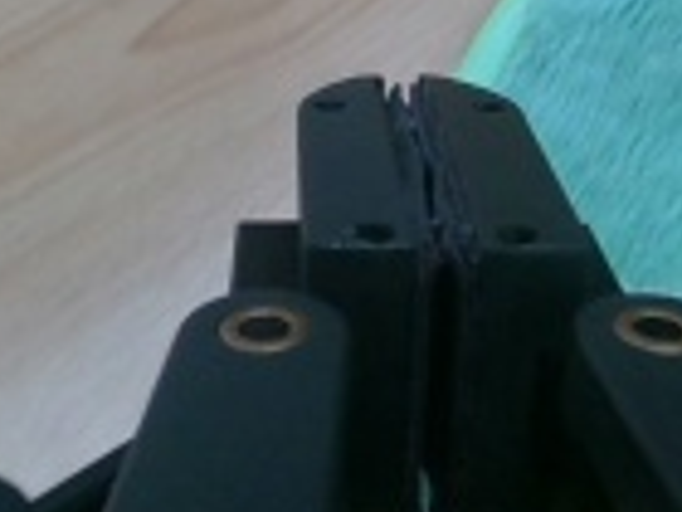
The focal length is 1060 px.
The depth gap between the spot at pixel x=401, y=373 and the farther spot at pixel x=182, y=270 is 72 millimetres.
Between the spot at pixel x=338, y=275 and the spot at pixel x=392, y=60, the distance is 98 millimetres.
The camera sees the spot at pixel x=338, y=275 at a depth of 84 millimetres.
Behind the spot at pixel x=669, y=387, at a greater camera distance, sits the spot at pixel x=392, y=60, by 104 millimetres.
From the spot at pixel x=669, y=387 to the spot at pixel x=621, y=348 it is 5 millimetres.
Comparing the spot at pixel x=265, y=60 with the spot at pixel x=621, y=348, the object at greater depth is the spot at pixel x=265, y=60.
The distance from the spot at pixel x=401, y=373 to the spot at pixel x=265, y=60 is 99 millimetres.
